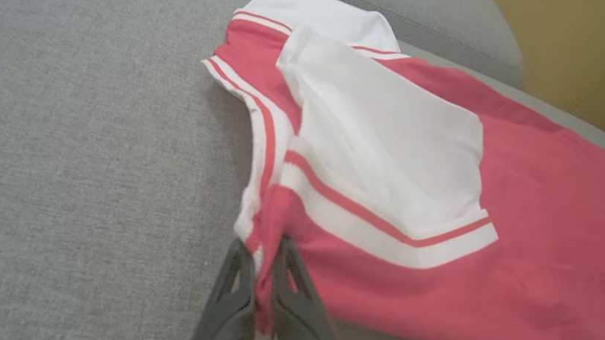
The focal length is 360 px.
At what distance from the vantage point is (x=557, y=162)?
0.339 meters

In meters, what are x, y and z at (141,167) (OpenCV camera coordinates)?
(-0.077, -0.002, 0.167)

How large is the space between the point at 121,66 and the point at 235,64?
0.214 feet

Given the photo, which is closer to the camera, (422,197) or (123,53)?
(422,197)

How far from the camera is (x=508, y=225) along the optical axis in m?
0.245

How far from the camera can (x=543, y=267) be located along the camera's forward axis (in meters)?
0.229

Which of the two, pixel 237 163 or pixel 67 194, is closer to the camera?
pixel 67 194

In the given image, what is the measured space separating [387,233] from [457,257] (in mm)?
44

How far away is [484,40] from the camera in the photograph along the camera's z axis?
621mm

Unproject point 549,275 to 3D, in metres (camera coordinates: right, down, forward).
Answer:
(0.150, 0.064, 0.226)

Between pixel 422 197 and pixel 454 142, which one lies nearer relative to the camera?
pixel 422 197

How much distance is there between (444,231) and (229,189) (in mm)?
102

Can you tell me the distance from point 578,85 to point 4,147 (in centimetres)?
77.4

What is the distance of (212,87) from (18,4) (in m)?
0.126

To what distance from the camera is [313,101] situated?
0.164 meters

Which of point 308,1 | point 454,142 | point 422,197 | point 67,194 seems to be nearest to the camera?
point 67,194

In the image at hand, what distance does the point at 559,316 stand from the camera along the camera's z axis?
0.658 ft

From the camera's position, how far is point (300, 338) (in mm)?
70

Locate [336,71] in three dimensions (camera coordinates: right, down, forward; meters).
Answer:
(0.015, -0.046, 0.178)

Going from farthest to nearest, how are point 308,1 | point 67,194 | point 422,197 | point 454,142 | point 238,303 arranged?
point 308,1
point 454,142
point 422,197
point 67,194
point 238,303

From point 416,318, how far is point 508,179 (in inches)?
7.09

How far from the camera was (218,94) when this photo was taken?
0.218 m

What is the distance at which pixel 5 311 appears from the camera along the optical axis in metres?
0.111
